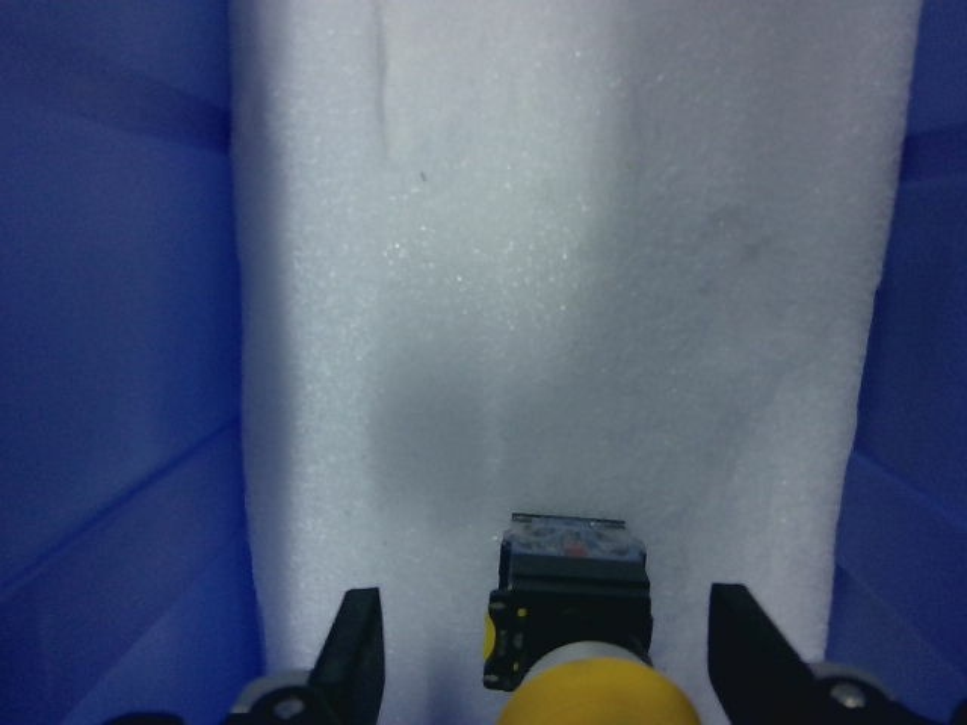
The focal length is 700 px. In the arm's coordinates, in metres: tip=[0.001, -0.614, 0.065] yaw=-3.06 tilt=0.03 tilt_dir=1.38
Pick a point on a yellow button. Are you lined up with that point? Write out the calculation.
Yellow button: at (490, 635)
Going straight down, the gripper lands at: (541, 616)
Offset right in the picture ≈ -0.011 m
Offset up in the picture ≈ -0.004 m
Picture right, in the arm's axes = (cos(yaw), sin(yaw)) = (cos(-3.06), sin(-3.06)) = (-0.997, -0.082)
Picture up, in the arm's axes = (-sin(yaw), cos(yaw)) = (0.082, -0.997)
Move = offset right * picture right + offset up * picture up = -0.011 * (-0.997, -0.082) + (-0.004) * (0.082, -0.997) = (0.011, 0.005) m
Goal = tip + move = (0.001, -0.614) + (0.011, 0.005) = (0.012, -0.609) m
Length of the move = sqrt(0.011^2 + 0.005^2) = 0.012 m
Lined up (within 0.02 m)? 0.012 < 0.02, so yes
